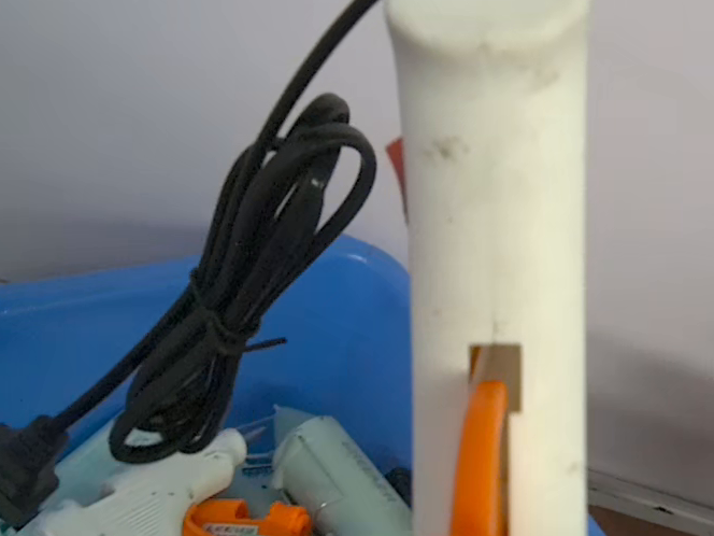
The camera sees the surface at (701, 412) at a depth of 0.512 m.
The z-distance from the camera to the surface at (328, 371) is 0.470 m.
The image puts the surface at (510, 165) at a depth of 0.073 m.
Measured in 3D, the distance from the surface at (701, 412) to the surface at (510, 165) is 0.516 m.
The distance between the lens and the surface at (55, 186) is 0.453 m.
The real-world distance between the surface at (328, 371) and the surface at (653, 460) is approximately 0.280 m.
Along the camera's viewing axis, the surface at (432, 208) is 0.077 m out.
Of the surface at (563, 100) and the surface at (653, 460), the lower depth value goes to the surface at (563, 100).
